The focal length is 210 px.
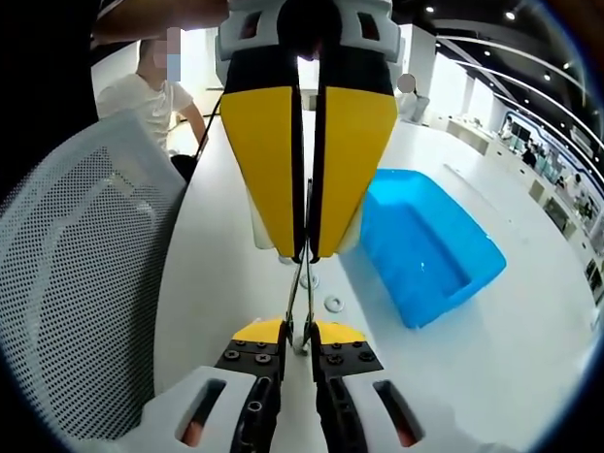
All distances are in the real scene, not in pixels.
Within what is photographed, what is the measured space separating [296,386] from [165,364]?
97mm

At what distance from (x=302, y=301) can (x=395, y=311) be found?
79 millimetres

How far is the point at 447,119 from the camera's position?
212.4cm

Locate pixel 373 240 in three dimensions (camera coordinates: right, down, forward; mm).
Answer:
(66, 12, 181)

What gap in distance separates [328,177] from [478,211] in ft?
1.30

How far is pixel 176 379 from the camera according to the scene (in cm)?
9.3

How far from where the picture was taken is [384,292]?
16.3 cm

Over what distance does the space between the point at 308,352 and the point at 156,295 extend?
167 millimetres

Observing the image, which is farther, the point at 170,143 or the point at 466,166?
the point at 170,143

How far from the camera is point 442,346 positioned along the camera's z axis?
0.392ft

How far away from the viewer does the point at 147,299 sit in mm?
155

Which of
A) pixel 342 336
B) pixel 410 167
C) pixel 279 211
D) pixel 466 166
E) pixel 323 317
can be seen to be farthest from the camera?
pixel 466 166

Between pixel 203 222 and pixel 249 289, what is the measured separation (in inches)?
4.17

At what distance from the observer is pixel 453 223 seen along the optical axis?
0.19 meters

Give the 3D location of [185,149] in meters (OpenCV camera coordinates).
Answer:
(-1.486, -0.988, 2.203)

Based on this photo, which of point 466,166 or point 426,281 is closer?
point 426,281

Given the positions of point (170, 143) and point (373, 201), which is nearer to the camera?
point (373, 201)

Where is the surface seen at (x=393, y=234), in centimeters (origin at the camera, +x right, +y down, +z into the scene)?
(7.2, 0.6, 14.9)

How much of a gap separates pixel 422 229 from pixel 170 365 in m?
0.29

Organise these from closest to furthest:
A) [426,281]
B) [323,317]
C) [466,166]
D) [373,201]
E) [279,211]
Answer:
[279,211]
[426,281]
[323,317]
[373,201]
[466,166]

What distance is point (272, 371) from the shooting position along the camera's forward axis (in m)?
0.06

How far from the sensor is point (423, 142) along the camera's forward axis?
22.22 inches

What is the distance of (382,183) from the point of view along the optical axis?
0.741 feet
